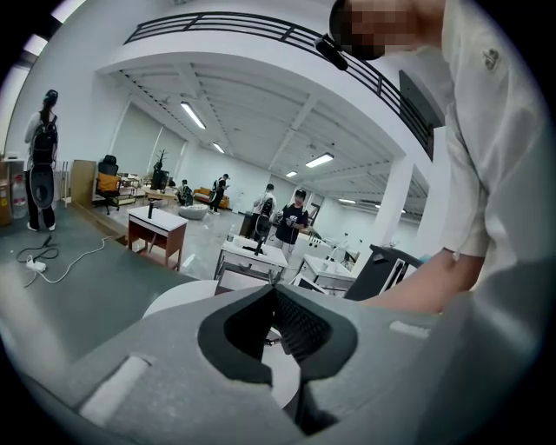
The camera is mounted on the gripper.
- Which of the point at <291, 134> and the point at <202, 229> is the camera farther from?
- The point at <202, 229>.
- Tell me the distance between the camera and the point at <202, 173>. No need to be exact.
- 482 cm.
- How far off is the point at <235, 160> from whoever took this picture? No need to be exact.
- 480 cm.
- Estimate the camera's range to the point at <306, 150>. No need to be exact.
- 330 cm.
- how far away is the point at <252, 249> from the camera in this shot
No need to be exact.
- 147 cm.
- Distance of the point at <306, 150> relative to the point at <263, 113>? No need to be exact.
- 156 cm.
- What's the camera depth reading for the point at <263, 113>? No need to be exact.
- 220 cm.
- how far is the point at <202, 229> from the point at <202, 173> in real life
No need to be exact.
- 286 cm.
